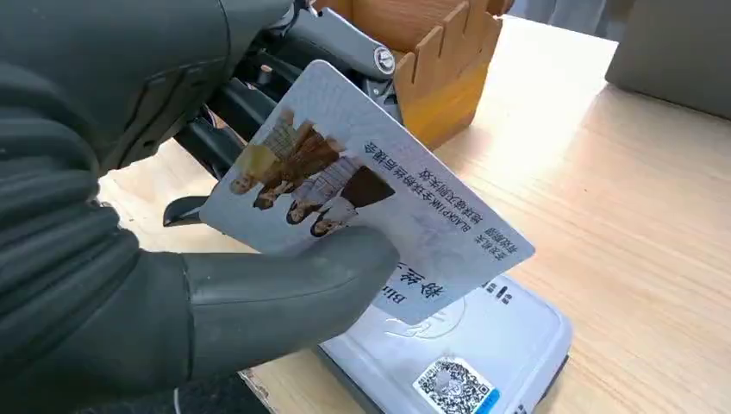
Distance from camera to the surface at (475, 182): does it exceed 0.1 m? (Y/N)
Y

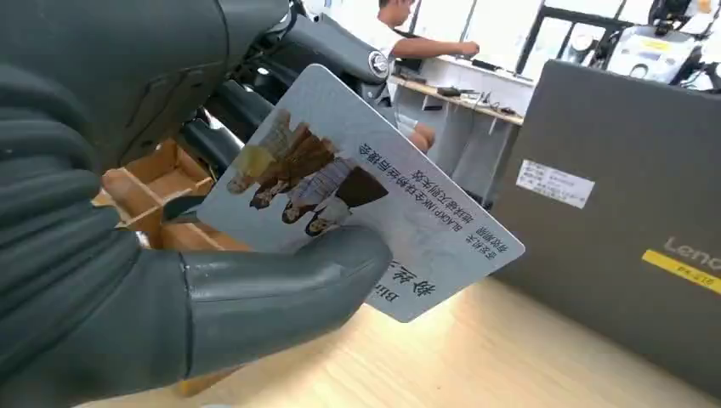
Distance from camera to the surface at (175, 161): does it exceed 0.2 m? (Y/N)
Y

